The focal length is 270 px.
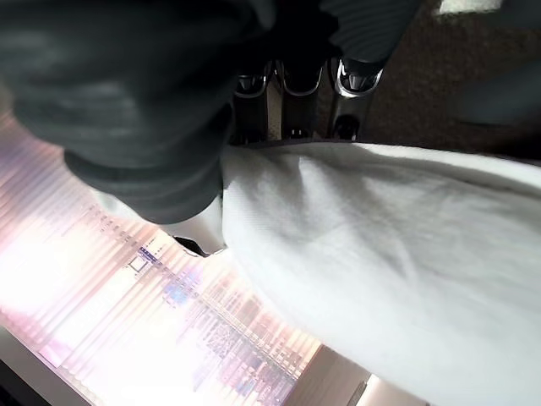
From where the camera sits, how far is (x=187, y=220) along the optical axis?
0.263 ft

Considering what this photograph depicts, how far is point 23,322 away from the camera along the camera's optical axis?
2.532 feet

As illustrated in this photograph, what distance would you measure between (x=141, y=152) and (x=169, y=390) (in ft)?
3.14

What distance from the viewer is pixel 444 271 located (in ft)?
0.24

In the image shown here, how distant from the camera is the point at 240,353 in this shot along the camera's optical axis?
2.876 ft

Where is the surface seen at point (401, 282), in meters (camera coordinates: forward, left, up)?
(0.076, -0.040, -0.019)

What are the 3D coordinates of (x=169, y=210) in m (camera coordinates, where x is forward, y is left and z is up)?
(0.078, 0.026, 0.002)

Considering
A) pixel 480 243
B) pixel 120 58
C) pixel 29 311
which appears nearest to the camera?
pixel 120 58

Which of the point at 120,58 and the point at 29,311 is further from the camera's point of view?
the point at 29,311

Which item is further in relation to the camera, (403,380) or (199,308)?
(199,308)

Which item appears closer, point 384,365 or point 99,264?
point 384,365

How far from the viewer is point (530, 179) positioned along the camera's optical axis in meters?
0.07

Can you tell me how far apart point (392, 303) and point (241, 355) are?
914mm

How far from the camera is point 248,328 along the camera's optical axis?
0.90 meters

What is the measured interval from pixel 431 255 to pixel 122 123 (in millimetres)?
85

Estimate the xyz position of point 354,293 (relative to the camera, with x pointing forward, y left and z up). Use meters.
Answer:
(0.079, -0.029, -0.023)

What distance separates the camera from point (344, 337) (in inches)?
3.33

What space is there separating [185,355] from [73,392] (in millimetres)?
316

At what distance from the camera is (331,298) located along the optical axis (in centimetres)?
8.2

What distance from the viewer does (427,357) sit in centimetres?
8.0

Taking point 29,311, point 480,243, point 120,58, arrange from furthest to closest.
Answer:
1. point 29,311
2. point 480,243
3. point 120,58

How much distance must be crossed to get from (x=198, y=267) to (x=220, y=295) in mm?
121

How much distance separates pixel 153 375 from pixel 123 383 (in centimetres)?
8.3
